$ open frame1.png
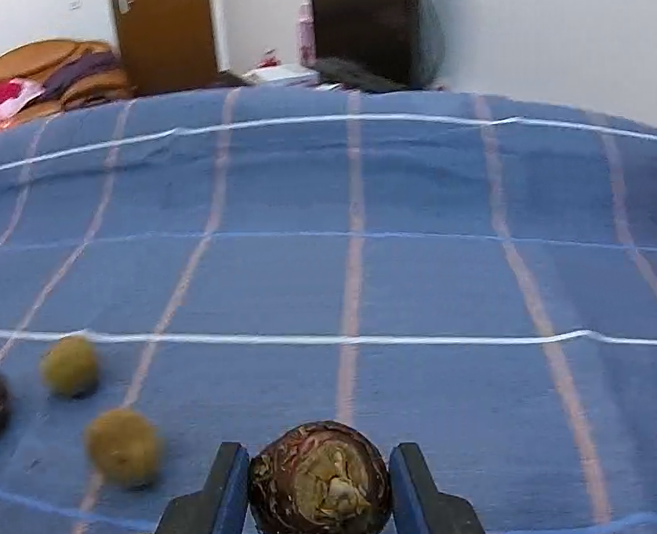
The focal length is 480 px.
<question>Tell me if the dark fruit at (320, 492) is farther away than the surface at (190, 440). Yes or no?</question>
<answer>No</answer>
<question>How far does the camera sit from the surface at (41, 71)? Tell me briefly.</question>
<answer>Around 294.6 cm.</answer>
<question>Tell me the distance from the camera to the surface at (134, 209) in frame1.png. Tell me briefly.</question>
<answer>Roughly 31.0 cm from the viewpoint.</answer>
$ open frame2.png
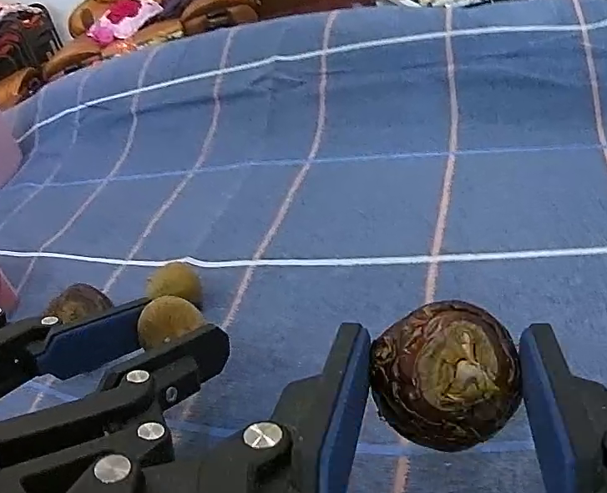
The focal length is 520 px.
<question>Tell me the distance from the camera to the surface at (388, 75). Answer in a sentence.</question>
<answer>The surface at (388, 75) sits about 31.9 cm away.</answer>
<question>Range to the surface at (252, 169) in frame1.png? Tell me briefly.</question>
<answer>Around 31.4 cm.</answer>
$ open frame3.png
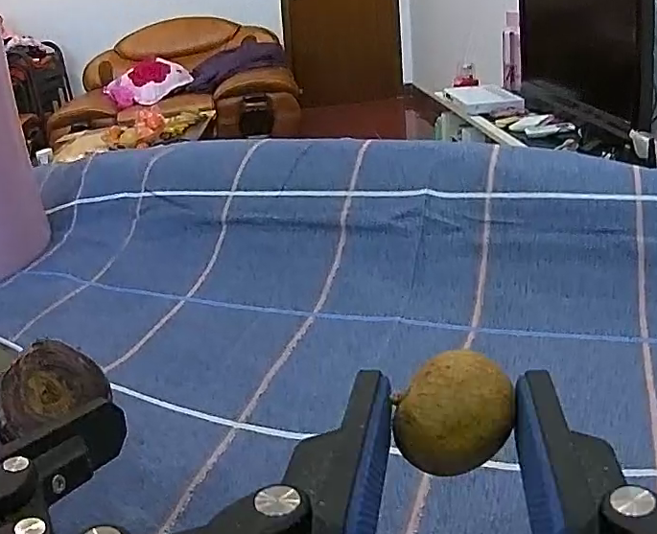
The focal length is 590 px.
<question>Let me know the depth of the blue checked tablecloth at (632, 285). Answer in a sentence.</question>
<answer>That's 28.8 cm.</answer>
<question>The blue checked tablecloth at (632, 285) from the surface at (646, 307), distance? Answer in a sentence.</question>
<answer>I'd say 1.6 cm.</answer>
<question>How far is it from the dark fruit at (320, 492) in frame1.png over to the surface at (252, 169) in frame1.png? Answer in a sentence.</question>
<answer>My estimate is 24.7 cm.</answer>
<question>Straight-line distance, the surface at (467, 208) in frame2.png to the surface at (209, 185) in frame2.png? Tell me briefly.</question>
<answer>Around 16.9 cm.</answer>
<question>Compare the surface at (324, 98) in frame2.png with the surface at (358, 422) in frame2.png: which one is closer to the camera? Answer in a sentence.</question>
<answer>The surface at (358, 422) in frame2.png is nearer the lens.</answer>
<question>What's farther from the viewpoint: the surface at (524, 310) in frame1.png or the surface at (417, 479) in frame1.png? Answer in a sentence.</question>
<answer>I'd go with the surface at (524, 310) in frame1.png.</answer>
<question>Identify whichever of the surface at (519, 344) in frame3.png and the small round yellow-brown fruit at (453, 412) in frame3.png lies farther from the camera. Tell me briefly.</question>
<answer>Looks like the surface at (519, 344) in frame3.png.</answer>
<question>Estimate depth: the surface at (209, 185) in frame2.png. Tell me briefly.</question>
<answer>Maybe 33.0 cm.</answer>
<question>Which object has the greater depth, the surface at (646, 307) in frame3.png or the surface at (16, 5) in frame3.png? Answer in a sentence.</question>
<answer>That would be the surface at (16, 5) in frame3.png.</answer>
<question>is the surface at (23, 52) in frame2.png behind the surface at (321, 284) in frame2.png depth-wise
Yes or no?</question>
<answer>Yes</answer>
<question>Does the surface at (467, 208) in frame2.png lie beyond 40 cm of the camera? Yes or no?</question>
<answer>No</answer>
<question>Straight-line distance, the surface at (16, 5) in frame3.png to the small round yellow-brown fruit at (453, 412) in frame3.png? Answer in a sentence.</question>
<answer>They're about 473.2 cm apart.</answer>
